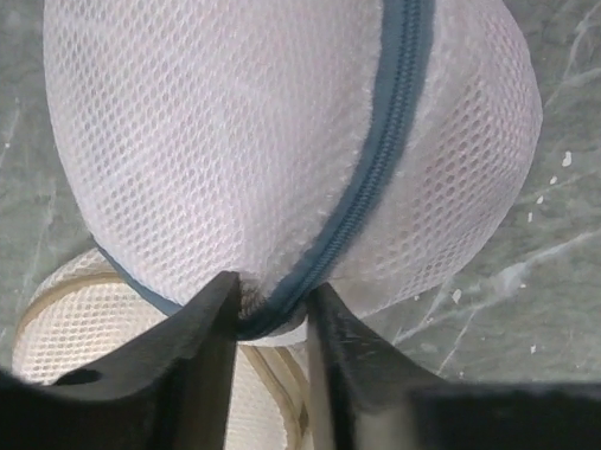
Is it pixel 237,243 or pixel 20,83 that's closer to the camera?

pixel 237,243

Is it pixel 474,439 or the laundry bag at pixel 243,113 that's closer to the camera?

pixel 474,439

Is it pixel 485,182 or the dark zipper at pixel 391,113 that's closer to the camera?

dark zipper at pixel 391,113

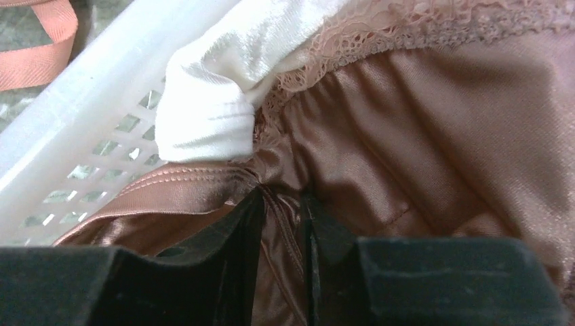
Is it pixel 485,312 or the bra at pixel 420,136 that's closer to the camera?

pixel 485,312

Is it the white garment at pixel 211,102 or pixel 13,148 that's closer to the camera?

pixel 13,148

